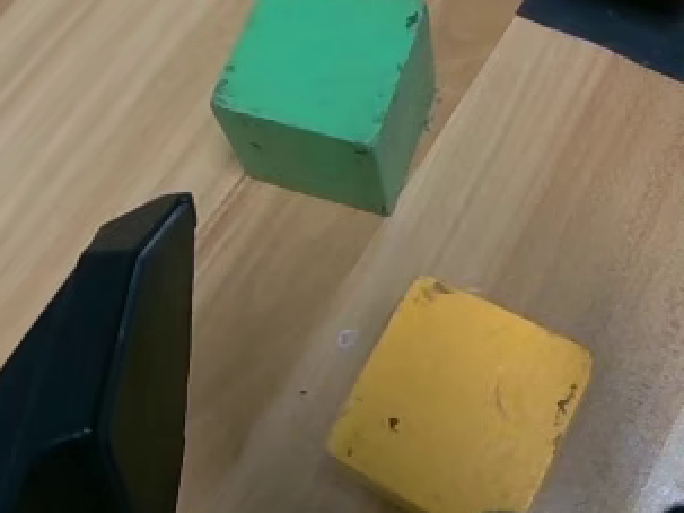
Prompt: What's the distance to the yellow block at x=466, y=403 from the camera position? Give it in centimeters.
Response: 17.1

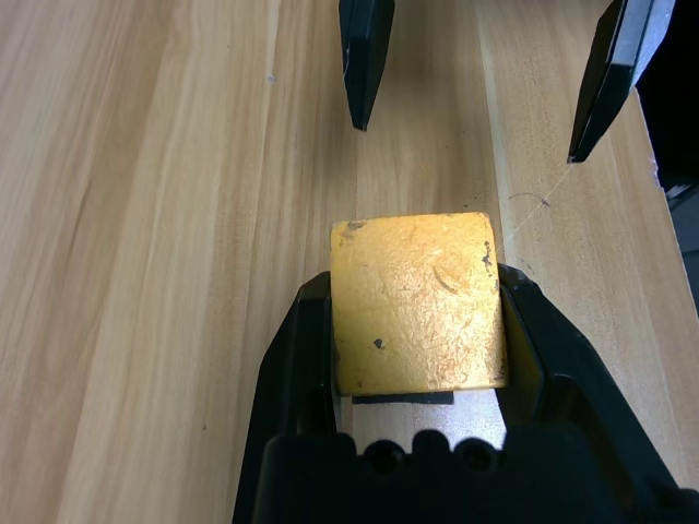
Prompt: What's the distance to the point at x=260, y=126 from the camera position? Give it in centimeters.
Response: 26.2

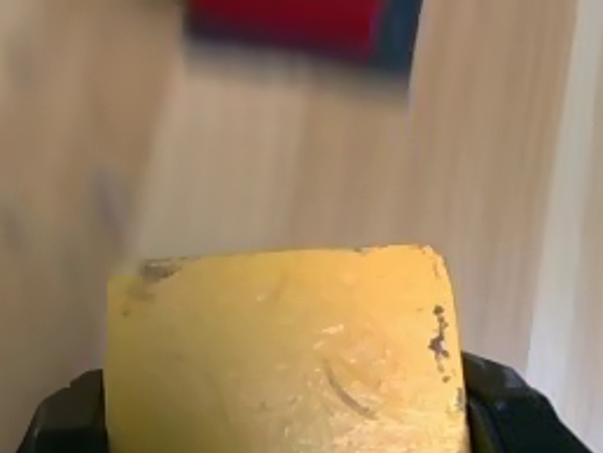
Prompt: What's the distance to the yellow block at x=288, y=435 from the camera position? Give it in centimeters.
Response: 10.4

